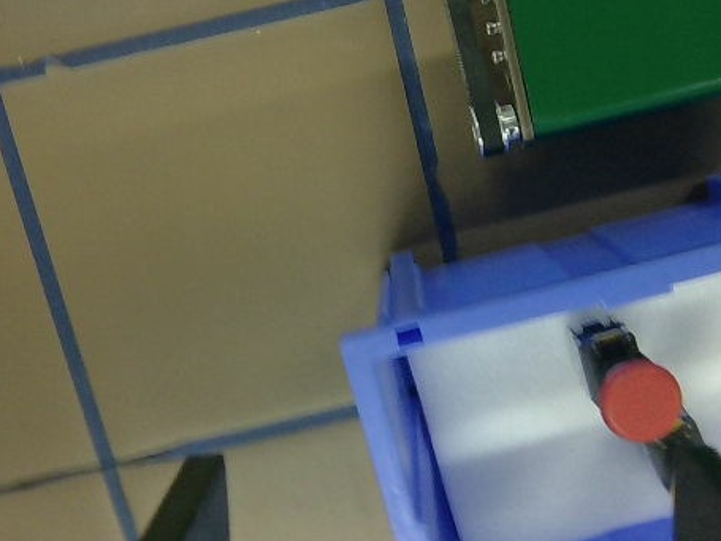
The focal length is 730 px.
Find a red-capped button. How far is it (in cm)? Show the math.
Position in the image: (639, 392)
Edge pixels: (603, 382), (676, 419)
Size in the image = sqrt((676 - 603)^2 + (419 - 382)^2) = 82 px
Real size: about 3.8 cm
Distance from the camera = focal length * real size / size in the image = 730 * 3.8 / 82 = 33.8 cm
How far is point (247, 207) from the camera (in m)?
0.430
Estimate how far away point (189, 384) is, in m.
0.445
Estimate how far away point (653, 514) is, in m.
0.432
